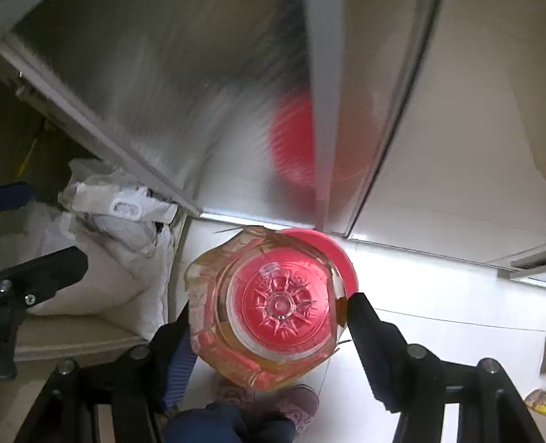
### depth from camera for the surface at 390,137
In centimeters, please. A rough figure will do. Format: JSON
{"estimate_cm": 21}

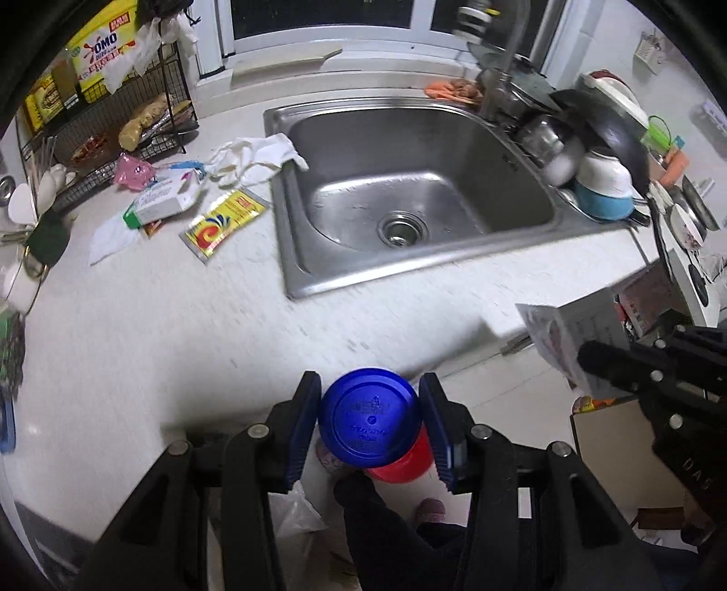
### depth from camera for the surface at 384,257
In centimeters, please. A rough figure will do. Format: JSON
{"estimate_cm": 25}

